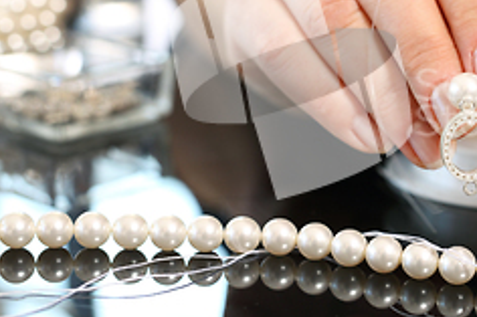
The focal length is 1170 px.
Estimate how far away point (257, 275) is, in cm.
29.0
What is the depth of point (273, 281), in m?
0.287
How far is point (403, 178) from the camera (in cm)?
34.2
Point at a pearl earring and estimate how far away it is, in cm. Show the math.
Location: (467, 116)
Edge pixels: (465, 73), (469, 194)
Size in the image = sqrt((469 - 465)^2 + (194 - 73)^2) = 121 px
Actual size: about 2.9 cm
Depth = focal length * actual size / size in the image = 1170 * 2.9 / 121 = 28.0 cm
